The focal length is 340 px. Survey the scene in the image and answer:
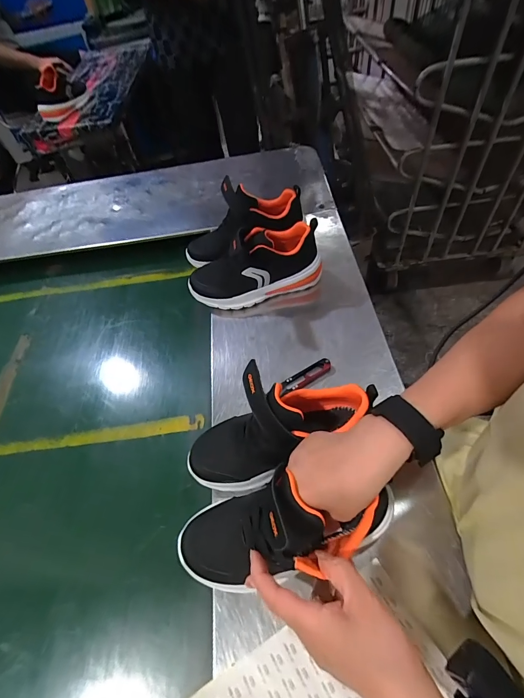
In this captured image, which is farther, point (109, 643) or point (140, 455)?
point (140, 455)

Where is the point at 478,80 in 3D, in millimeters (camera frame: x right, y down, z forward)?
(506, -629, 805)

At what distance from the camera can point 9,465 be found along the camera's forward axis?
0.502m

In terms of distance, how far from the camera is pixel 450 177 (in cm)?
100.2

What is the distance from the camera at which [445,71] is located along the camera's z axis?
774 millimetres

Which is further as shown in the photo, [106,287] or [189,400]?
[106,287]

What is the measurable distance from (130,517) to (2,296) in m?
0.564

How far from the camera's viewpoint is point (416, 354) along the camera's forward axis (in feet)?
4.076

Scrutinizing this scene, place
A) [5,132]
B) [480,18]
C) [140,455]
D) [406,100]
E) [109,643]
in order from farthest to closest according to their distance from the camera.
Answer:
[5,132] → [406,100] → [480,18] → [140,455] → [109,643]

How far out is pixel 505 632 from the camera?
0.246m

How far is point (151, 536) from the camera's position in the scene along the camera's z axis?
0.424m

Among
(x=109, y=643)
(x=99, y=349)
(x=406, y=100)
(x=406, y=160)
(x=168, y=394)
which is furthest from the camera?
(x=406, y=100)

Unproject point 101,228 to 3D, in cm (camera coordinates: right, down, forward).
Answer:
(-35.8, -27.0, 76.5)

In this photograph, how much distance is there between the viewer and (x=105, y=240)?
0.736 m

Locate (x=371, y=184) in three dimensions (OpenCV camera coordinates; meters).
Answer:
(0.392, -0.588, 1.227)

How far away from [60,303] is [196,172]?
1.449 ft

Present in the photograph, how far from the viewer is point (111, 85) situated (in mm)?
1210

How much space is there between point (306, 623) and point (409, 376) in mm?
1075

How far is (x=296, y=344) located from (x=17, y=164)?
2.540 meters

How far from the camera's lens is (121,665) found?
0.353 meters

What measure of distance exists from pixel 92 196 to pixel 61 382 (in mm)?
502

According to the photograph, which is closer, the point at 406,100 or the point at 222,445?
the point at 222,445

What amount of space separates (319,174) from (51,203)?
651mm
